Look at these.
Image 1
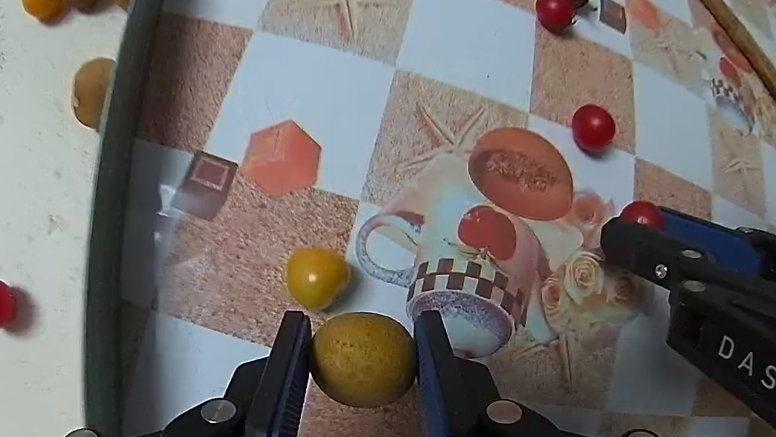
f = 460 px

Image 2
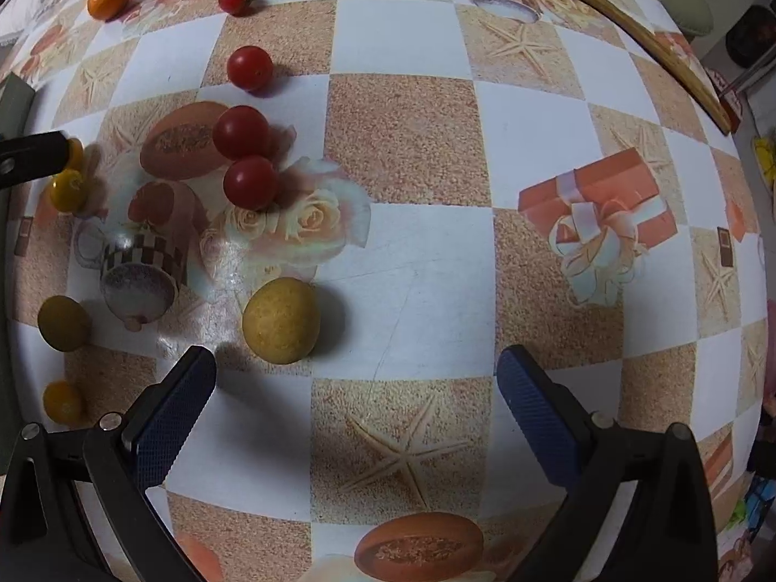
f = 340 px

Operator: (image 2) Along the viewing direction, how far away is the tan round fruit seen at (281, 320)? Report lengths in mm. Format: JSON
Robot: {"answer_mm": 95}
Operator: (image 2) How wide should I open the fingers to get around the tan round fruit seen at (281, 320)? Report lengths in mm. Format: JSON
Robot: {"answer_mm": 24}
